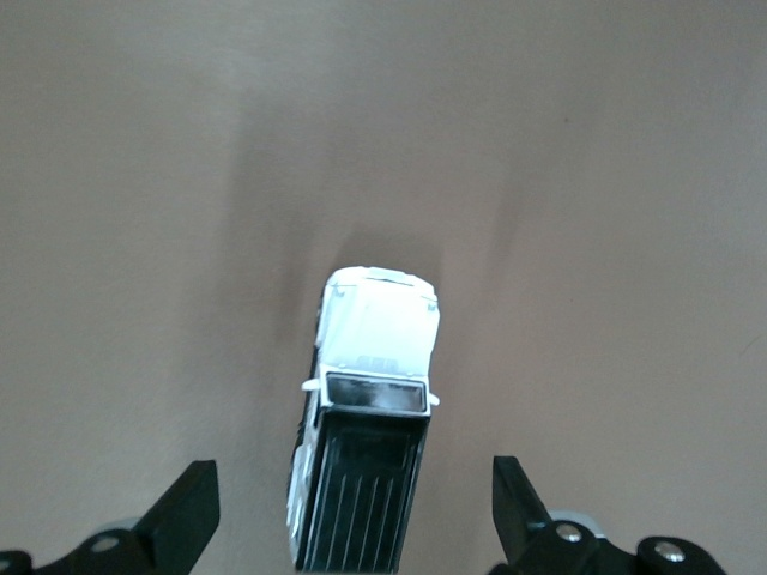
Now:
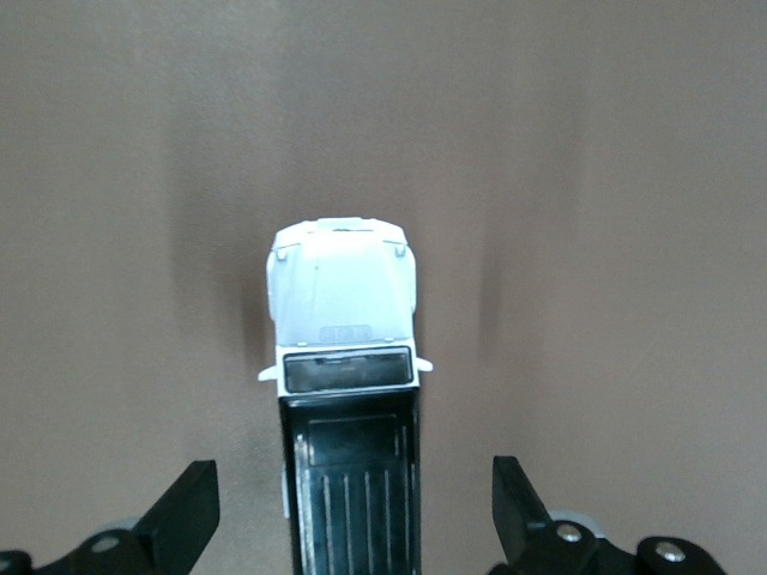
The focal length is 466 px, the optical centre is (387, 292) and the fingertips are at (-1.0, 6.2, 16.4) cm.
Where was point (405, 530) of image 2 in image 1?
[395, 529]
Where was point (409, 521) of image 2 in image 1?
[399, 523]
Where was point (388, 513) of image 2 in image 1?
[386, 513]
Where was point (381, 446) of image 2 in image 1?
[392, 458]
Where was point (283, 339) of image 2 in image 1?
[328, 359]
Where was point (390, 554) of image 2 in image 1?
[379, 546]
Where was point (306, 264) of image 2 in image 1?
[358, 302]
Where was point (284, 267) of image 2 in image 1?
[340, 301]
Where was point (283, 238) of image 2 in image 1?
[342, 278]
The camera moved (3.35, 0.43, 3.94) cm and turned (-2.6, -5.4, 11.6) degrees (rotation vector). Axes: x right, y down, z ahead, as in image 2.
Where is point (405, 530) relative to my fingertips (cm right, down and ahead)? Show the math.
In image 1: (395, 529)
Lens distortion: small
Without the rotation = (395, 529) rotated by (2.6, 5.4, -11.6) degrees = (483, 495)
Parallax in x = 483 - 405 = 78 px
Pixels from centre = 483 - 387 = 96 px
Depth = (focal length * move right - pixels from centre * move ahead) / parallax = (466 * 3.35 - 96 * 3.94) / 78 = (1561.1 - 378.24) / 78 = 1182.86 / 78 = 15.2 cm
Right of the camera = (x - centre x) * depth / focal length = (405 - 387) * 15.2 / 466 = 0.6 cm
Down from the camera = (y - centre y) * depth / focal length = (530 - 292) * 15.2 / 466 = 7.8 cm
Offset = (right, down, depth) - fingertips = (0.6, 7.8, 15.2) - (-1.0, 6.2, 16.4) = (1.6, 1.6, -1.2) cm
Is that point where the fingertips would close? maybe
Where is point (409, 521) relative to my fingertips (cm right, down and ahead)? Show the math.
In image 1: (399, 523)
Lens distortion: small
Without the rotation = (399, 523) rotated by (2.6, 5.4, -11.6) degrees = (486, 488)
Parallax in x = 486 - 409 = 77 px
Pixels from centre = 486 - 387 = 99 px
Depth = (focal length * move right - pixels from centre * move ahead) / parallax = (466 * 3.35 - 99 * 3.94) / 77 = (1561.1 - 390.06) / 77 = 1171.04 / 77 = 15.2 cm
Right of the camera = (x - centre x) * depth / focal length = (409 - 387) * 15.2 / 466 = 0.7 cm
Down from the camera = (y - centre y) * depth / focal length = (521 - 292) * 15.2 / 466 = 7.5 cm
Offset = (right, down, depth) - fingertips = (0.7, 7.5, 15.2) - (-1.0, 6.2, 16.4) = (1.7, 1.3, -1.2) cm
Is that point where the fingertips would close? maybe
